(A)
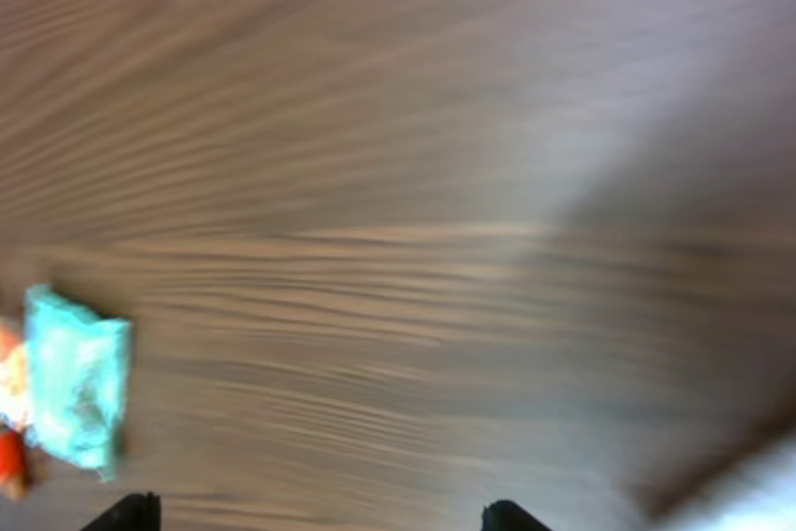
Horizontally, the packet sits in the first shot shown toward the left.
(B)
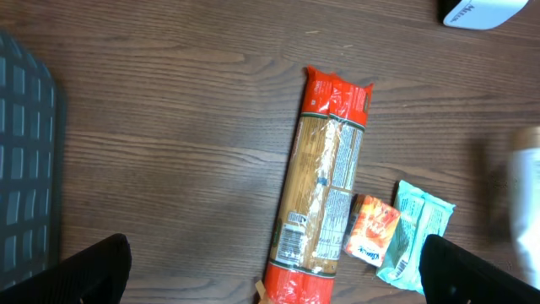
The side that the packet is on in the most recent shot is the right.
